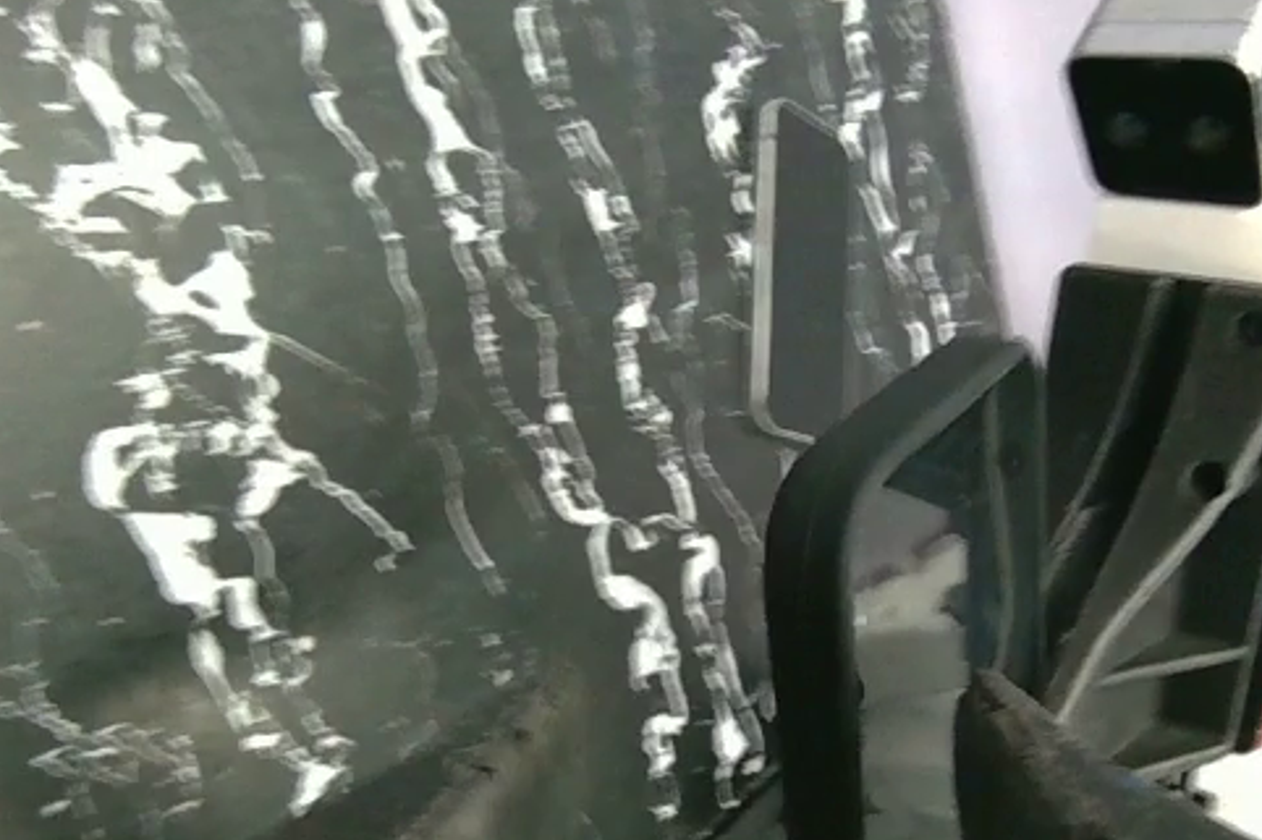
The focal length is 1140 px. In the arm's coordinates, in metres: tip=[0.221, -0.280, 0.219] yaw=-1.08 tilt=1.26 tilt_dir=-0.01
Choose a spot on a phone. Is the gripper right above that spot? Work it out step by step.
Phone: at (799, 247)
Where the gripper would land: (47, 683)
Gap right in the image ≈ 0.292 m
Gap up in the image ≈ 0.198 m
Image right, in the arm's axes = (cos(yaw), sin(yaw)) = (cos(-1.08), sin(-1.08)) = (0.471, -0.882)
Image up, in the arm's axes = (-sin(yaw), cos(yaw)) = (0.882, 0.471)
Move = gap right · image right + gap up · image up = 0.292 · (0.471, -0.882) + 0.198 · (0.882, 0.471) = (0.312, -0.164) m
New position = tip + move = (0.221, -0.280) + (0.312, -0.164) = (0.533, -0.444) m
Length of the move = √(0.312² + (-0.164)²) = 0.352 m
Lined up (within 0.02 m)? 0.352 ≥ 0.02, so no
